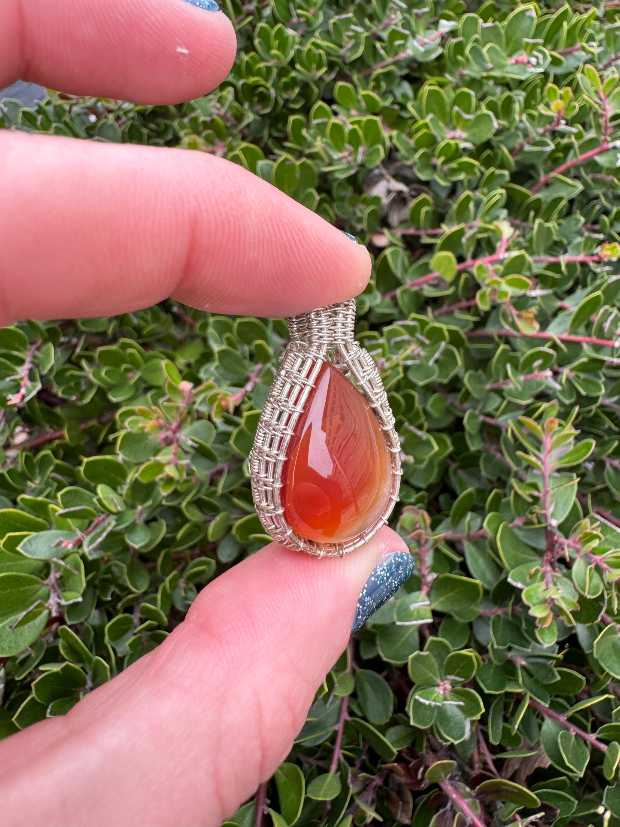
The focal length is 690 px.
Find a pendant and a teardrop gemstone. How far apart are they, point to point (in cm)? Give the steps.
Pendant: pixel (326, 441), depth ≈ 7.3 cm
Teardrop gemstone: pixel (336, 463), depth ≈ 7.3 cm
Difference across the image ≈ 0.3 cm
Depth difference = 7.3 - 7.3 = 0.0 cm
Distance = √(difference across the image² + depth difference²) = √(0.3² + 0.0²) = 0.3 cm
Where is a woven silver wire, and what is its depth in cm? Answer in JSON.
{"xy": [291, 405], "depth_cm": 7.3}
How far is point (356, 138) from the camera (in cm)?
9.6
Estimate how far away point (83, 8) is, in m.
0.082
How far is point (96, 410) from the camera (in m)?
0.099
